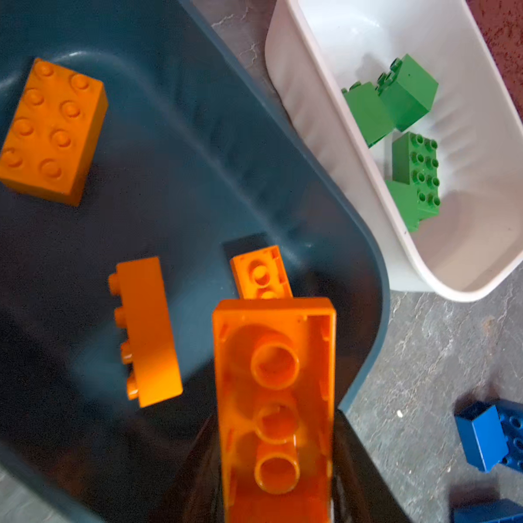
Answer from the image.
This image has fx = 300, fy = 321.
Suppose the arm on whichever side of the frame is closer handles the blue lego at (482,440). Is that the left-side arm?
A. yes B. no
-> B.
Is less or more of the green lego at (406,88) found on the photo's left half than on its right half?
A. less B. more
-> A.
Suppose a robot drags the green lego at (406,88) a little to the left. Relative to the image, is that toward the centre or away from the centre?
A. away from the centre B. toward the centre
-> B.
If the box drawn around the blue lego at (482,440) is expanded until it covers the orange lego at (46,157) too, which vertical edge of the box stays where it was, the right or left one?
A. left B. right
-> B.
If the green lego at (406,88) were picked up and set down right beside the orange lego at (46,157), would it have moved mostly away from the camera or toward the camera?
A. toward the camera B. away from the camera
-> A.
